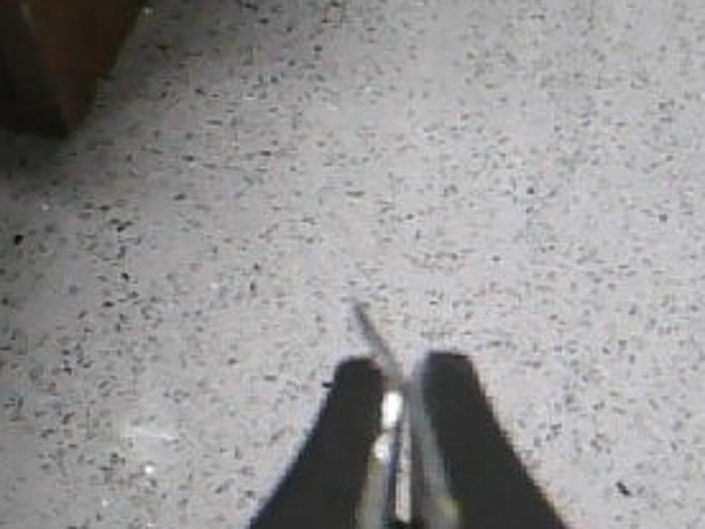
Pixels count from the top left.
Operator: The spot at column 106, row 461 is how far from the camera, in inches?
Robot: 11.7 inches
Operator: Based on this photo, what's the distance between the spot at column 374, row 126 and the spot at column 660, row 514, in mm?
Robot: 124 millimeters
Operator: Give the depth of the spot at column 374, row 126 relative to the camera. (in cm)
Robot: 33.9 centimeters
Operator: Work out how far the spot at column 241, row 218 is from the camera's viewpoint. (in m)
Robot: 0.326 meters
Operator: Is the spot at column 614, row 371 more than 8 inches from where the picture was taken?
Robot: yes
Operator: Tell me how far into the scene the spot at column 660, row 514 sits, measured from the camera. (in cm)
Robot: 28.3 centimeters
